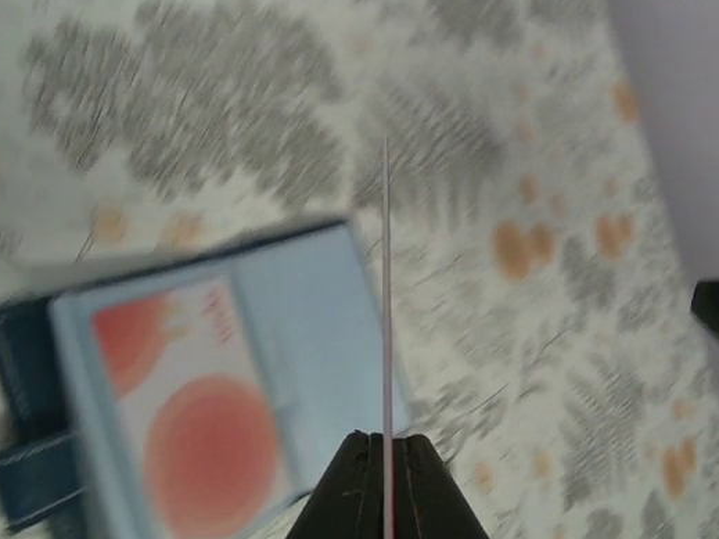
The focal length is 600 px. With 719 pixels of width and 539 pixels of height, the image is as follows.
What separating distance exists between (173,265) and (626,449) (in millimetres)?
362

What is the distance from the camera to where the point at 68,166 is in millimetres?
208

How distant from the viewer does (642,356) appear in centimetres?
48.4

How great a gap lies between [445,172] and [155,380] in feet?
0.712

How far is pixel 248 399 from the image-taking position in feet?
0.730

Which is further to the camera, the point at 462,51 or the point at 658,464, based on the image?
the point at 658,464

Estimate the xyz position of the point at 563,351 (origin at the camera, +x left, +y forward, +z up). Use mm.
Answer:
(-138, 403, -55)

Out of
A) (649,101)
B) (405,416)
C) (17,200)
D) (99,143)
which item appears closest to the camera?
(17,200)

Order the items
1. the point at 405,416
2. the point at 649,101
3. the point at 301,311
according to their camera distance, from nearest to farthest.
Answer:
the point at 301,311 < the point at 405,416 < the point at 649,101

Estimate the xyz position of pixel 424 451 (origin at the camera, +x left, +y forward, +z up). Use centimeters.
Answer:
(-0.9, 8.4, -2.5)

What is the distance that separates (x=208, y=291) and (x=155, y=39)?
0.107m

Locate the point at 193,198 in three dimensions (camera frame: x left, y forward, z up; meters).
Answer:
(0.066, 0.238, 0.028)

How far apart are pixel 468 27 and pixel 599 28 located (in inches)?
9.48

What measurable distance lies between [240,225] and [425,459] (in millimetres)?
185

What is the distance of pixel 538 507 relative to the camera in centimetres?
34.9

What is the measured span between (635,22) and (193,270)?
2.053 ft

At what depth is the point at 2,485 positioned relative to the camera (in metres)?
0.169

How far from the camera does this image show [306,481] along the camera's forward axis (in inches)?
9.29

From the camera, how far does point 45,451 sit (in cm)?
17.4

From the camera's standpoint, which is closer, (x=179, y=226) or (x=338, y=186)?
(x=179, y=226)

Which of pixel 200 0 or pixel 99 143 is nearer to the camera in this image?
pixel 99 143

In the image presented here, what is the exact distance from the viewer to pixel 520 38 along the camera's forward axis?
1.496 ft

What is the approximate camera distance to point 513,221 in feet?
1.292
